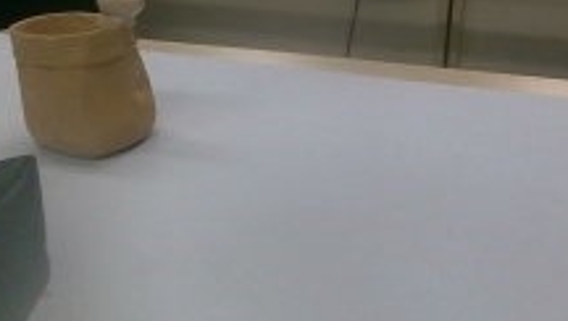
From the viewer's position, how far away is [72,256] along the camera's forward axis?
0.266 metres

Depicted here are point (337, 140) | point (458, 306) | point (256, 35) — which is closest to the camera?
point (458, 306)

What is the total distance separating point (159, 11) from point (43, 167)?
1.549 m

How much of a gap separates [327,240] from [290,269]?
0.027 metres

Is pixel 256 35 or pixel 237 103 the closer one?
pixel 237 103

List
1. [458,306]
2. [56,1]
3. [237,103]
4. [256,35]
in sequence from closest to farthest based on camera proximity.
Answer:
[458,306], [237,103], [56,1], [256,35]

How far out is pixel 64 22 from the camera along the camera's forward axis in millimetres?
380

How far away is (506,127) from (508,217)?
0.111m

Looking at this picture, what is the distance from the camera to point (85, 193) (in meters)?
0.318

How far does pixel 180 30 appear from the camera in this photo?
5.914 feet

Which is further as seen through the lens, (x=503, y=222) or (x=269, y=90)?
(x=269, y=90)

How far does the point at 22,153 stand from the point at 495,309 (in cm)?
29.3

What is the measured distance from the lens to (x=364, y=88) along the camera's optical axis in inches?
17.62

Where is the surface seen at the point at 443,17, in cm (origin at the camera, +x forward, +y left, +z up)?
(150.3, -41.9, 37.9)

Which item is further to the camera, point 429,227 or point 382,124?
point 382,124

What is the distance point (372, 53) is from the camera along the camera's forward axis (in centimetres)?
161.1

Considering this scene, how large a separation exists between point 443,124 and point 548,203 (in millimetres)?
105

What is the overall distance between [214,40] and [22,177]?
1.745 meters

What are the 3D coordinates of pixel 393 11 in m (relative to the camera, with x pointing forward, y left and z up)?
(1.538, -0.295, 0.403)

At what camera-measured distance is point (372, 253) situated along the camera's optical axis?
0.864 ft

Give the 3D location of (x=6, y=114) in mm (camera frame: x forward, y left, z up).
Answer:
(422, 208, 35)

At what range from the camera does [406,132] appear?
0.375 meters

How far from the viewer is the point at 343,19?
159.5 cm
